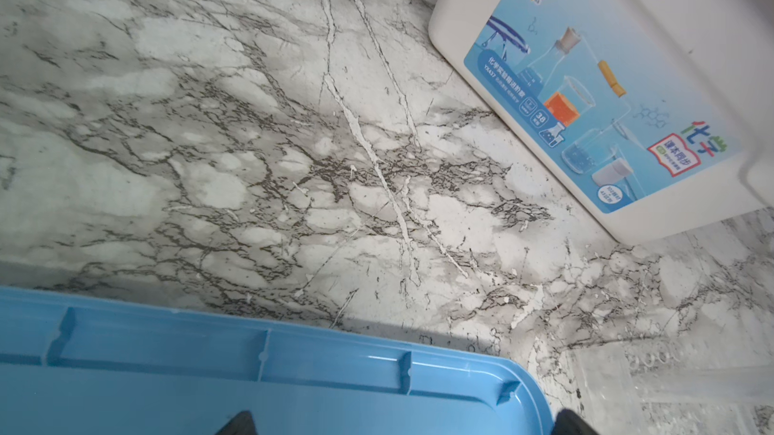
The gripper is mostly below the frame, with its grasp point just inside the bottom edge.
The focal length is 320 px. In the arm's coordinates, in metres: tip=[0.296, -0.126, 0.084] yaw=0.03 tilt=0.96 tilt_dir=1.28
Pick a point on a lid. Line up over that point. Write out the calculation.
Lid: pixel (129, 399)
Where the gripper would land: (337, 420)
Error right in the picture ≈ -0.085 m
Error up in the picture ≈ 0.009 m
Picture right, in the arm's axes = (cos(yaw), sin(yaw)) = (cos(0.03), sin(0.03)) = (1.000, 0.030)
Picture up, in the arm's axes = (-sin(yaw), cos(yaw)) = (-0.030, 1.000)
Move = error right * picture right + error up * picture up = -0.085 * (1.000, 0.030) + 0.009 * (-0.030, 1.000) = (-0.085, 0.006) m
Goal = tip + move = (0.296, -0.126) + (-0.085, 0.006) = (0.211, -0.120) m
Length of the move = sqrt((-0.085)^2 + 0.006^2) = 0.085 m
Lined up to begin with (within 0.02 m)? 0.085 >= 0.02, so no
